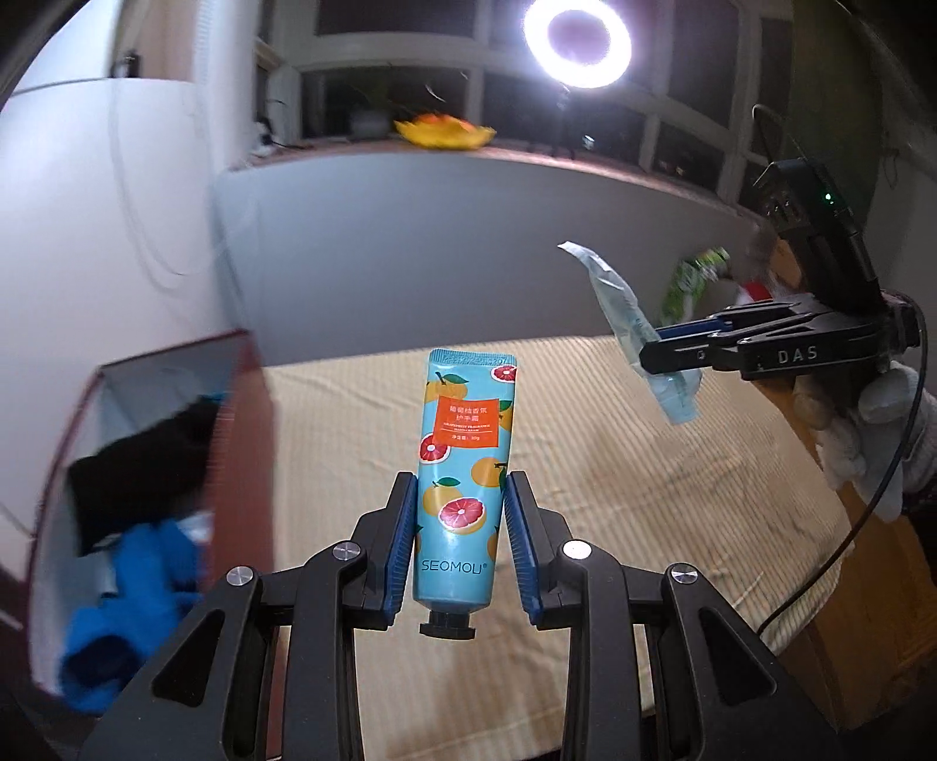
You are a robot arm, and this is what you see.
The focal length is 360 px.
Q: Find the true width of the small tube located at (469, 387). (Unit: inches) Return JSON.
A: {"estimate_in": 1.1}
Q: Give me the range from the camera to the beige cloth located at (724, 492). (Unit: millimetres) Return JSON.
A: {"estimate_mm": 282}
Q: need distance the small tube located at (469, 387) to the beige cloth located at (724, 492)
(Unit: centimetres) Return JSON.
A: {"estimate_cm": 31.6}
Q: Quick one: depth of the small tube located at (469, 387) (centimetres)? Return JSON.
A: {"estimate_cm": 13.8}
